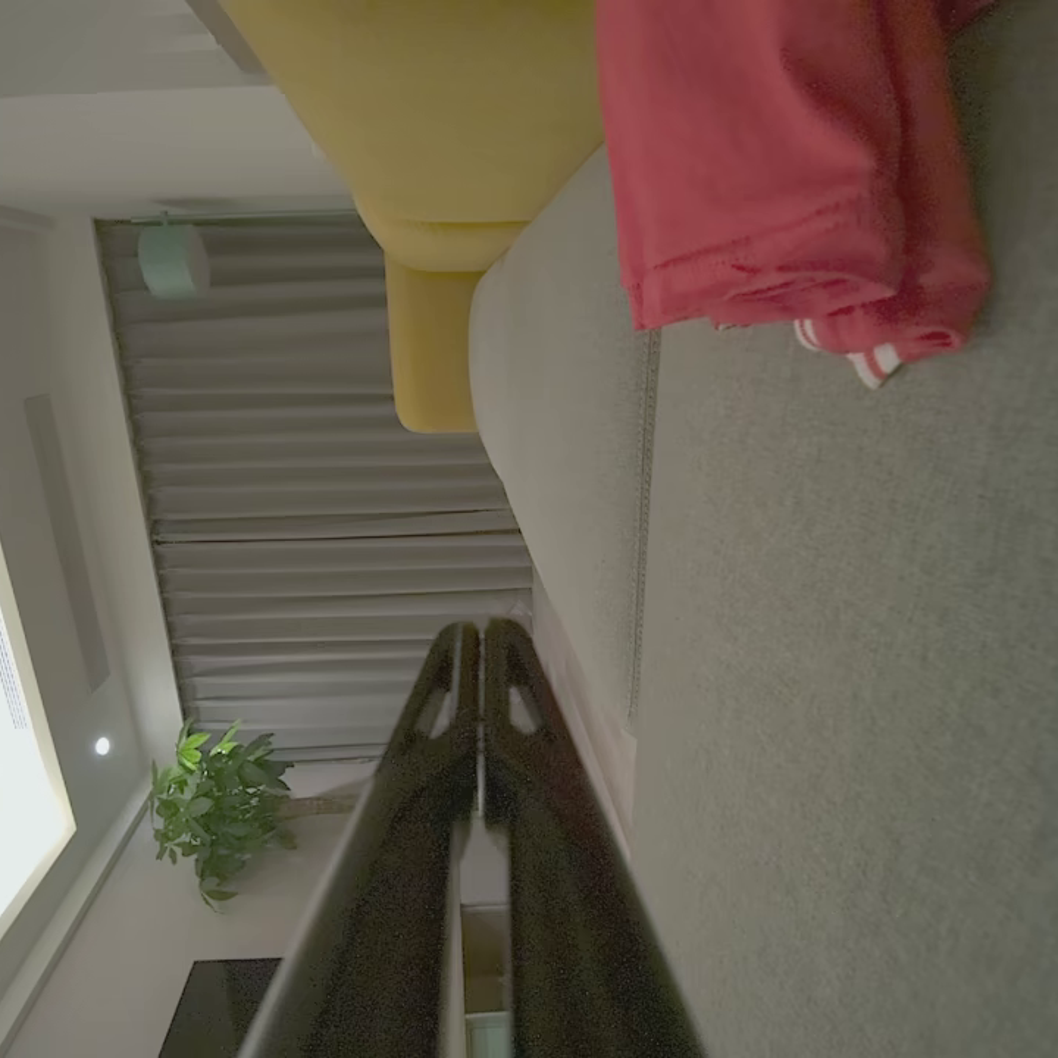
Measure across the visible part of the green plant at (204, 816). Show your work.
True span ≈ 58.0 cm
Opposite edges: (154, 821), (280, 810)
Span in pixels = √((280 - 154)² + (821 - 810)²) = 126 px
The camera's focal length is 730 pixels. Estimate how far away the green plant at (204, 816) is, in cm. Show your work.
Depth = focal length × true span / span in pixels = 730 × 58.0 / 126 = 336.0 cm
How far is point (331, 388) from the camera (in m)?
3.627
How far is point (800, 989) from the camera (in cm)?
22.8
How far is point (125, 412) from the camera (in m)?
3.577
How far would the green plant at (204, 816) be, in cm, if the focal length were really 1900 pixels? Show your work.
Depth = focal length × true span / span in pixels = 1900 × 58.0 / 126 = 874.6 cm
